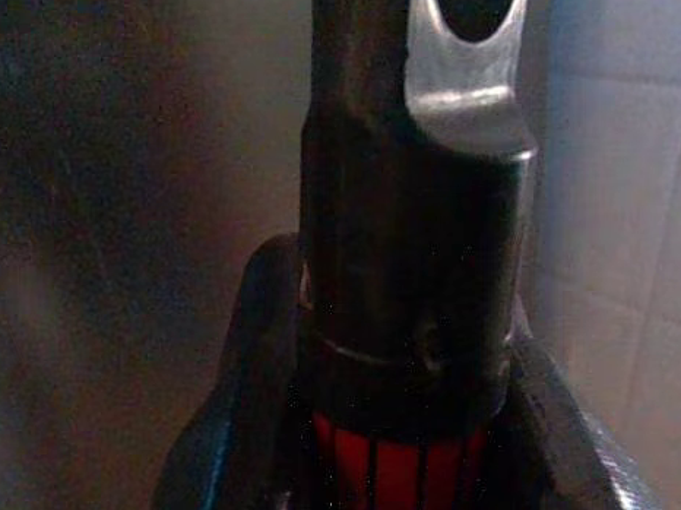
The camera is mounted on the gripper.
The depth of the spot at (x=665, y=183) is 541 mm.
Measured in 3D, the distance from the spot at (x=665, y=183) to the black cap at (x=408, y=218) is 570 mm.
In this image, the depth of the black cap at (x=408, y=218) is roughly 54 mm.
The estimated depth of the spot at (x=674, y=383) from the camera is 612 mm.
